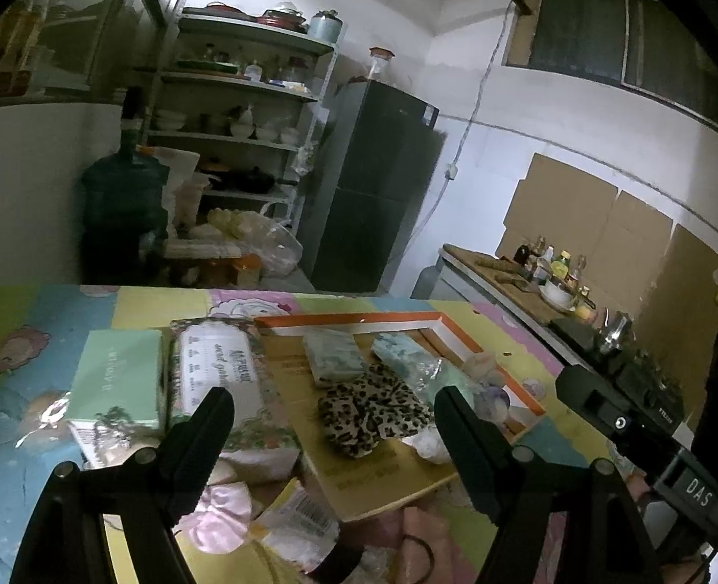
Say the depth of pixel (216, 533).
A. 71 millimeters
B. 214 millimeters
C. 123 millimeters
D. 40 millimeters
C
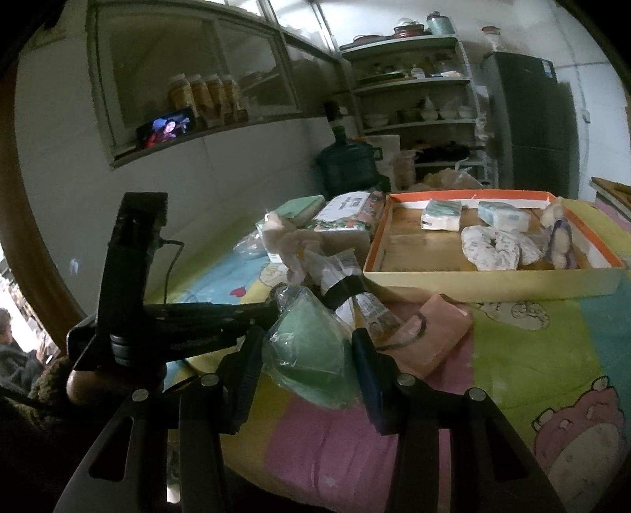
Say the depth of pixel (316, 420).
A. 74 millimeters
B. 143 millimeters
B
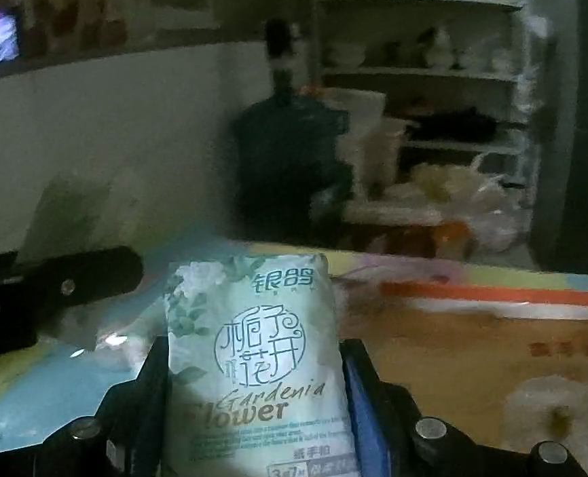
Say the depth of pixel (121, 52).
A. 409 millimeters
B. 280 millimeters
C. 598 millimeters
C
